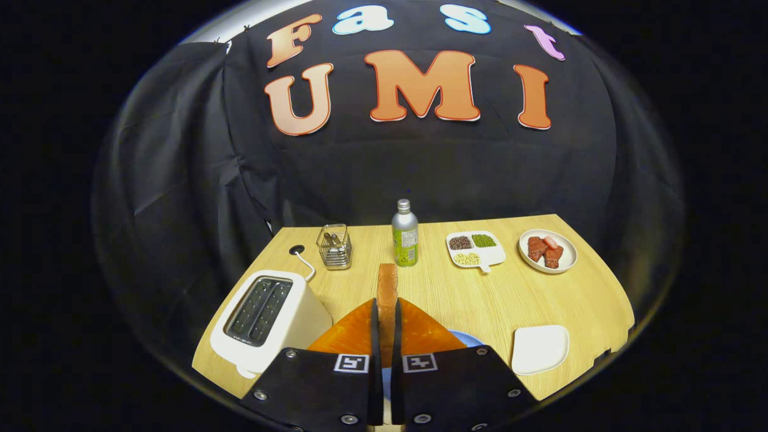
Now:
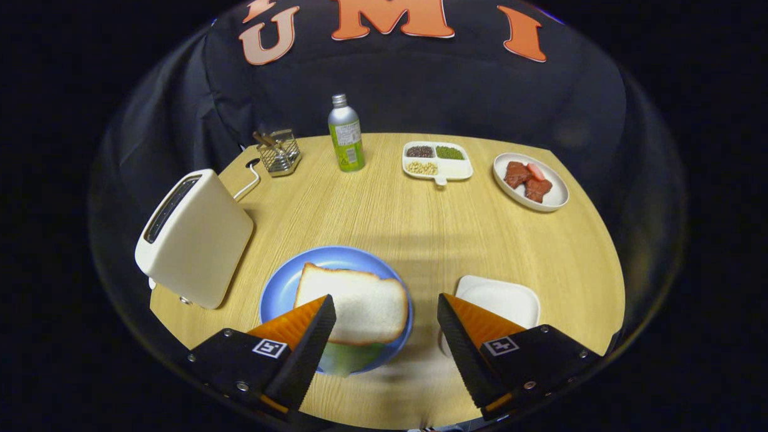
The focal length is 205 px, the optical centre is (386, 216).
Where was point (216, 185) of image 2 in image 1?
[308, 290]
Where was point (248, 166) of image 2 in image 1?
[292, 252]
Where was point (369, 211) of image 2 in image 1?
[437, 301]
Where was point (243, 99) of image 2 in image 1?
[271, 173]
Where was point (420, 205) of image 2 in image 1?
[473, 289]
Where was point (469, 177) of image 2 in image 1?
[504, 260]
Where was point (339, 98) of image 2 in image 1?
[404, 206]
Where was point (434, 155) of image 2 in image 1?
[472, 244]
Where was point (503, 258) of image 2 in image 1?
[539, 316]
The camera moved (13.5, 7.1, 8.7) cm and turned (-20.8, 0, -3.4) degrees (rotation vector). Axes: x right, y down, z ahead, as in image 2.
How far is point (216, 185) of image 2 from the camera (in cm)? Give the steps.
Same point in image 1: (308, 290)
Lens distortion: too large to triangulate
Depth by eye ≈ 22.4 cm
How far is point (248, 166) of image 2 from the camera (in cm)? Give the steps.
Same point in image 1: (292, 252)
Lens distortion: too large to triangulate
Depth by eye ≈ 52.4 cm
